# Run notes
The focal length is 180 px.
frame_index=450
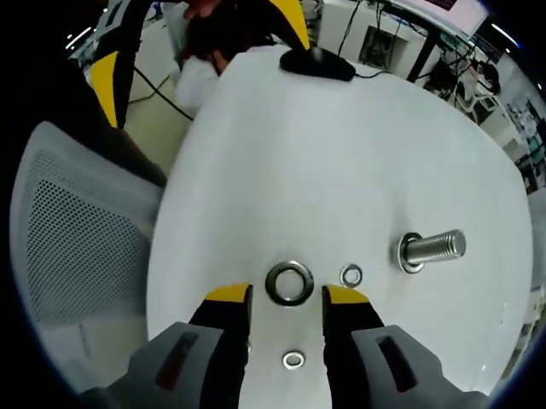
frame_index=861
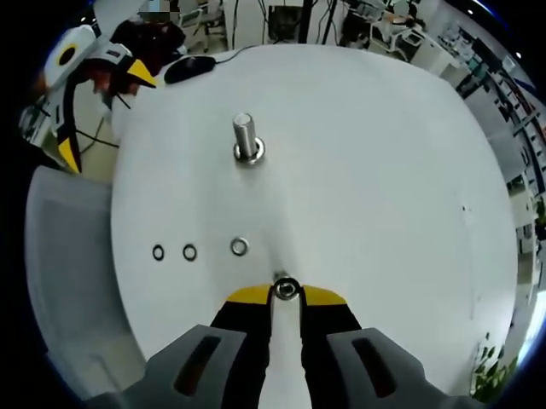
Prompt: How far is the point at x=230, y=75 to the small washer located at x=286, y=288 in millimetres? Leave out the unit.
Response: 343

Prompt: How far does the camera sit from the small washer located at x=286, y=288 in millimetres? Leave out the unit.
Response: 122

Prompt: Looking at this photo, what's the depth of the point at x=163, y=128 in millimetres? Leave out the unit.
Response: 224

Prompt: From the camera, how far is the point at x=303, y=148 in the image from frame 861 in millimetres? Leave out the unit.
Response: 219

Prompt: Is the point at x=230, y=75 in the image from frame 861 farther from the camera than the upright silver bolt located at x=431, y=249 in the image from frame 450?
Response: Yep

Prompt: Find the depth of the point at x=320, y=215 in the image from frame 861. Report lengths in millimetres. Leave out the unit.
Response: 197

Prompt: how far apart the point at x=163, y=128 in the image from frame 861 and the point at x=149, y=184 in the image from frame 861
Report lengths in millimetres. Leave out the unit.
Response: 99

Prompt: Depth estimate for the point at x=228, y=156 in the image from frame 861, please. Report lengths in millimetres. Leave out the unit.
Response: 212

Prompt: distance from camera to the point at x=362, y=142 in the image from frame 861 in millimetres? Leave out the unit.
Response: 228

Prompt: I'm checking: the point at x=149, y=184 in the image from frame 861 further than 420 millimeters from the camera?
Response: Nope

